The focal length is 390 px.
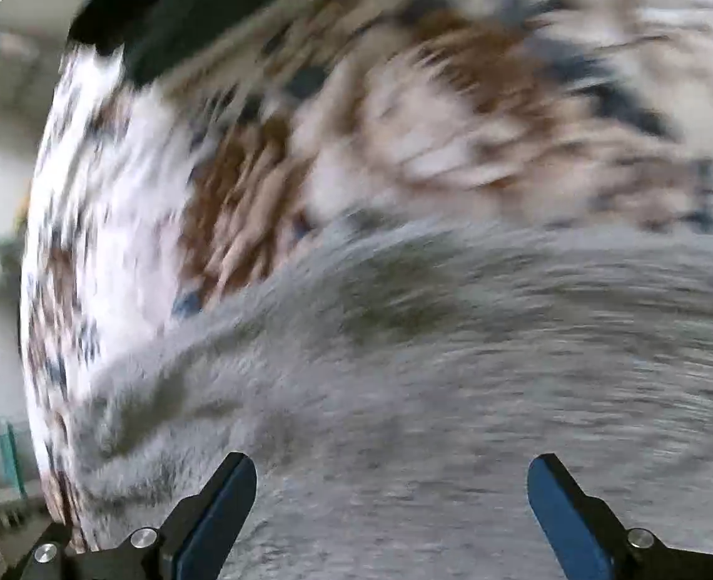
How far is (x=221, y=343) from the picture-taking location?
207 mm

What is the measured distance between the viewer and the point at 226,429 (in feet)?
0.64

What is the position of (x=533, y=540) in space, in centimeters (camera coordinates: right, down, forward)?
(6.7, 9.4, 11.3)

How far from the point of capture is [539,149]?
143mm

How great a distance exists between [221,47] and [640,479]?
380 millimetres

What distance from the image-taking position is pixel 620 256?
0.12m

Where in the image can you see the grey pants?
[456, 403]

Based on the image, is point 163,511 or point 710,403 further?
point 163,511

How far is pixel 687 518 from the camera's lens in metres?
0.08

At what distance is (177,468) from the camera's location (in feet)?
0.68

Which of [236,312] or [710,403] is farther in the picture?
[236,312]

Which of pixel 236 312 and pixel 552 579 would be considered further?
pixel 236 312

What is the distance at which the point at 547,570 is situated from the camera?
0.11m

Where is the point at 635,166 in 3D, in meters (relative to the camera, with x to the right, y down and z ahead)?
(0.109, -0.055, 0.121)

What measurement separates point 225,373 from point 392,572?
135 millimetres

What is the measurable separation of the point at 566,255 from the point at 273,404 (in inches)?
5.87

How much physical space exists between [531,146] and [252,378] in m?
0.17

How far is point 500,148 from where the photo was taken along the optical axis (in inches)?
5.96
